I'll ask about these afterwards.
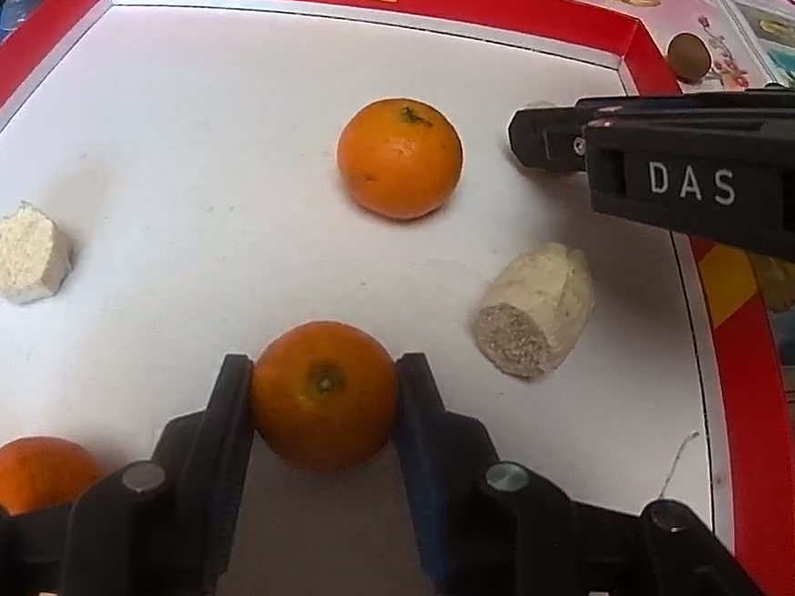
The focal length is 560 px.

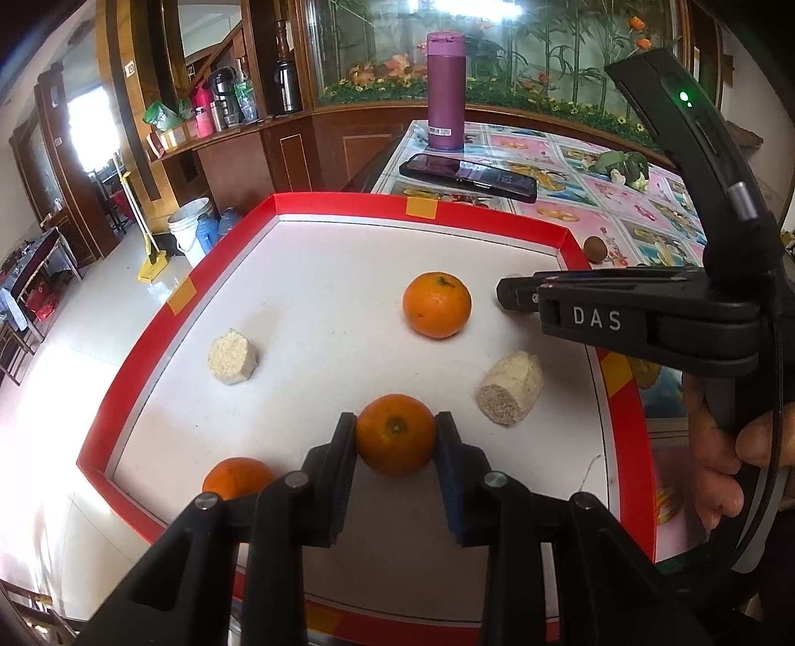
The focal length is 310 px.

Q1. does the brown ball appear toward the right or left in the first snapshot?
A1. Right

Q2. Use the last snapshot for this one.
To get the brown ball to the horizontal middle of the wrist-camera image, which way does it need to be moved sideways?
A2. Left

